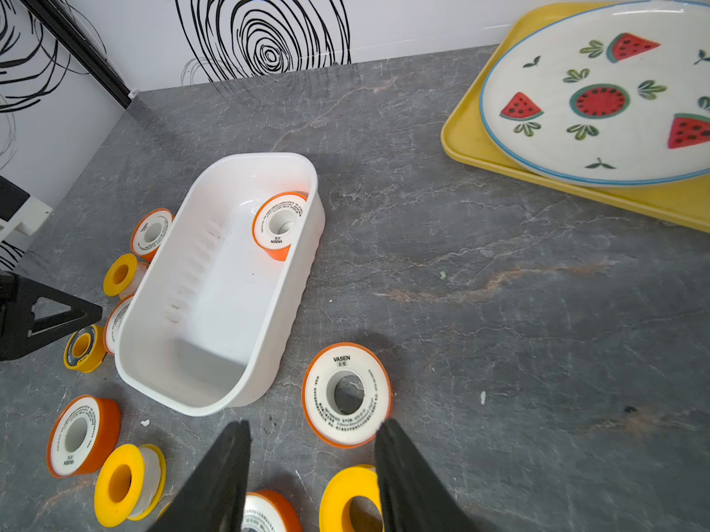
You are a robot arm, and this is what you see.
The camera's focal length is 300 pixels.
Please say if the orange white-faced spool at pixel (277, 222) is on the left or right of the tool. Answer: left
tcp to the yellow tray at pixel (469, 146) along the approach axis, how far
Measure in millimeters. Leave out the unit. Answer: 260
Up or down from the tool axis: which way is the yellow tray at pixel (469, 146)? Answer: up
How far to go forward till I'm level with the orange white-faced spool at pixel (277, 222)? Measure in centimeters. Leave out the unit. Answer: 25.5
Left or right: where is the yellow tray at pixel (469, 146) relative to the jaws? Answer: right
